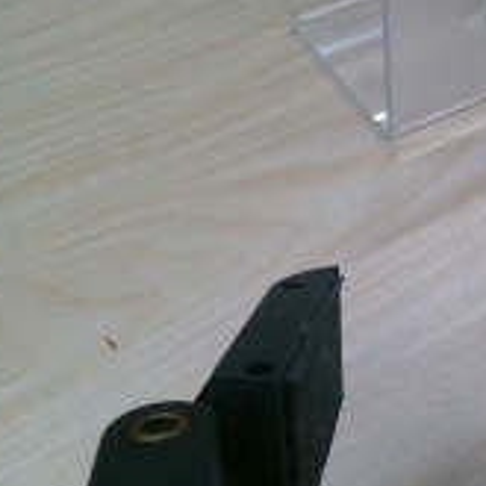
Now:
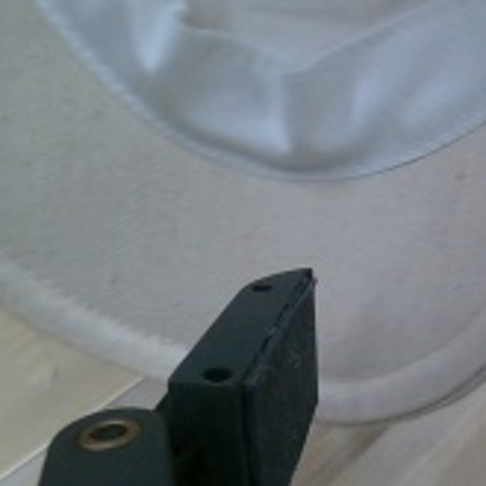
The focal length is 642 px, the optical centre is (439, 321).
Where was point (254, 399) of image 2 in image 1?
on the gripper
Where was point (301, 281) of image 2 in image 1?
on the gripper
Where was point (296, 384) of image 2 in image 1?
on the gripper
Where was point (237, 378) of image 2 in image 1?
on the gripper
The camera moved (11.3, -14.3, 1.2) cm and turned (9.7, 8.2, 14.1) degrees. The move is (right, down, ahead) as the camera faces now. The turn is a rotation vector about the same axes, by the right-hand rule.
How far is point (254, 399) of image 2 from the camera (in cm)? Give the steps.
Same point in image 1: it moves with the camera, so can't triangulate
Depth ≈ 7.4 cm
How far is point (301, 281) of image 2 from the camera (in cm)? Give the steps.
Same point in image 1: it moves with the camera, so can't triangulate
Depth ≈ 10.2 cm
